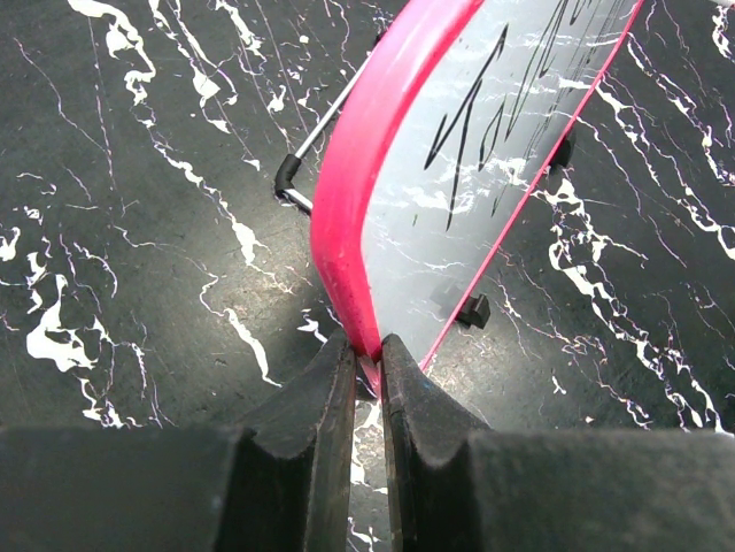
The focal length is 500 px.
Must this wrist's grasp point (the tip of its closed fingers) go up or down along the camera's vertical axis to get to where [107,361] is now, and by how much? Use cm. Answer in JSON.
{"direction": "down", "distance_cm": 3.1}

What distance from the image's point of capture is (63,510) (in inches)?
1.18

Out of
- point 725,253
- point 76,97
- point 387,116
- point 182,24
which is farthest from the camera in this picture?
point 725,253

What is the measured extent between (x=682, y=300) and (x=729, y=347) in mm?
58

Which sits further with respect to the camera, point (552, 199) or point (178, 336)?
point (552, 199)

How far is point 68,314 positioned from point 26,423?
6.4 cm

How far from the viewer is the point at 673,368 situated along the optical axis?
1.262ft

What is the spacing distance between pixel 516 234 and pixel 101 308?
0.935 feet

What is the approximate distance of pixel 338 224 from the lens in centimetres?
6.5

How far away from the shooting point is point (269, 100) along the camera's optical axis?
1.126 ft

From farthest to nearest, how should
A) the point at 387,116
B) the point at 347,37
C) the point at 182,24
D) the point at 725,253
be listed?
the point at 725,253 > the point at 347,37 > the point at 182,24 > the point at 387,116

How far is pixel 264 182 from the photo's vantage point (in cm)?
33.3

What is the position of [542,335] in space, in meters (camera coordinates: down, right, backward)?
(0.044, 0.129, -0.362)

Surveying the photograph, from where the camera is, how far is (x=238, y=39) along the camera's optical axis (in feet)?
1.133

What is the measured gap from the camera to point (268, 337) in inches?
12.45

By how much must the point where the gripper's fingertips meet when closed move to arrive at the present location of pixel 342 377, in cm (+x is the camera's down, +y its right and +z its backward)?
(0.3, -0.5, 4.2)

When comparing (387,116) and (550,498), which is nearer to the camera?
(550,498)

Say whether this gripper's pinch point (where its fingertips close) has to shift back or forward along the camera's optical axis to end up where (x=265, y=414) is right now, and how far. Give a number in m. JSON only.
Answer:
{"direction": "back", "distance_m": 0.065}

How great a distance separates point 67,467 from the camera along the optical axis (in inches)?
1.24

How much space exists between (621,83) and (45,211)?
1.467ft

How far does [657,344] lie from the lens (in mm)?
385

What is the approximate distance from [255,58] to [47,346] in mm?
228

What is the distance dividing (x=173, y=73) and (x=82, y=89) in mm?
57

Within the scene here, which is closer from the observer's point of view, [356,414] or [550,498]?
[550,498]

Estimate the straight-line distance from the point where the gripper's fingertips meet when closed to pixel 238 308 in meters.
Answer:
0.185

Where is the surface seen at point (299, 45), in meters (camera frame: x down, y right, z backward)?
(-0.165, -0.049, -0.356)

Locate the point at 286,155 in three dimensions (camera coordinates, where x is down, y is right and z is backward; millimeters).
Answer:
(-82, -55, -339)
